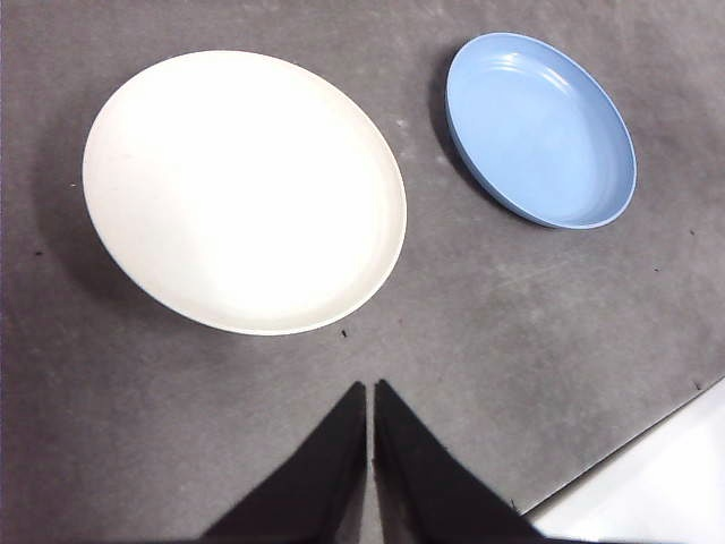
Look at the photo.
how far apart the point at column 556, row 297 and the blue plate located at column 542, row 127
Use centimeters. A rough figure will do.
The real-world distance between the point at column 556, row 297 and the blue plate located at column 542, row 127 is approximately 17 centimeters.
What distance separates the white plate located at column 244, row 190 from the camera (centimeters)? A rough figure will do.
Looking through the camera, the white plate located at column 244, row 190 is about 35 centimeters away.
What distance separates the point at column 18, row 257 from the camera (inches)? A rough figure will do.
The z-distance from the camera to the point at column 18, row 257 is 11 inches.
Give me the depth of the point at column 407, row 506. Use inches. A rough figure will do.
In this image, the depth of the point at column 407, row 506 is roughly 3 inches.
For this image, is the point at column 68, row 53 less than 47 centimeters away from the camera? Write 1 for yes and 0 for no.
1
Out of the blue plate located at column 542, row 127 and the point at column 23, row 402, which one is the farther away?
In terms of distance to the camera, between the blue plate located at column 542, row 127 and the point at column 23, row 402 the larger belongs to the blue plate located at column 542, row 127.
